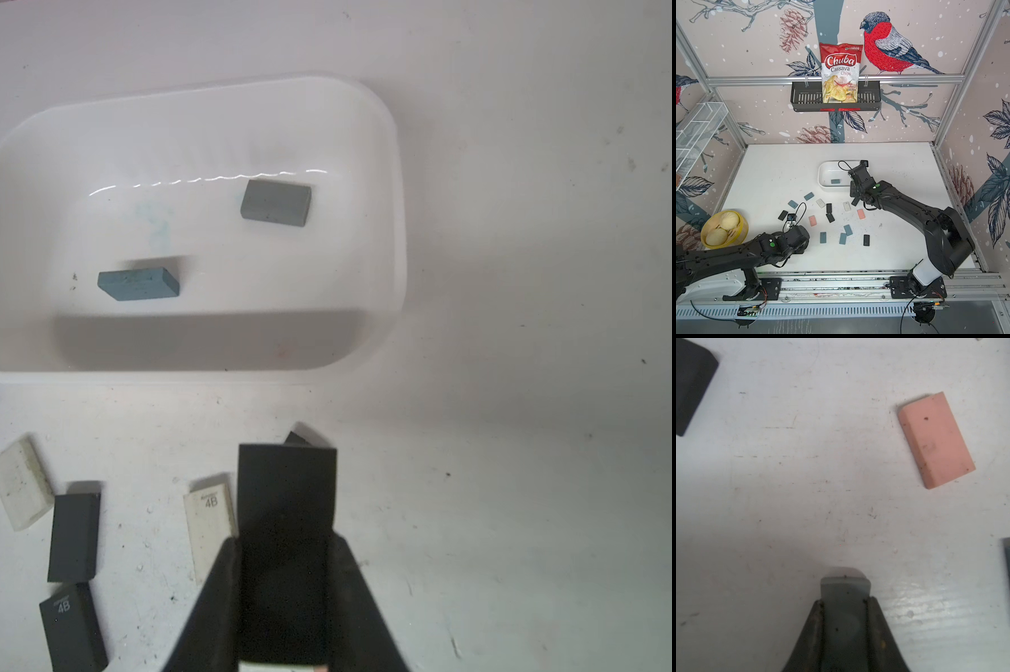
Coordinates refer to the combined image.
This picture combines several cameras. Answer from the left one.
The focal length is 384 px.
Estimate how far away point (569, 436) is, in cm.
20.8
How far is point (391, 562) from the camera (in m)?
0.20
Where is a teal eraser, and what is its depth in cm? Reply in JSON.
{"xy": [139, 284], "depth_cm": 24.4}
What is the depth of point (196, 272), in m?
0.27
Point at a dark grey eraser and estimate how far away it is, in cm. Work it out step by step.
Pixel: (277, 203)
Edge pixels: (243, 197), (309, 207)
Size in pixels = √((309 - 243)² + (207 - 197)²) = 67 px
Physical size ≈ 4.6 cm
Distance = focal length · physical size / size in pixels = 384 · 4.6 / 67 = 26.4 cm
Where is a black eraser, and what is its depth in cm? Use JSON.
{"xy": [286, 485], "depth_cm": 9.3}
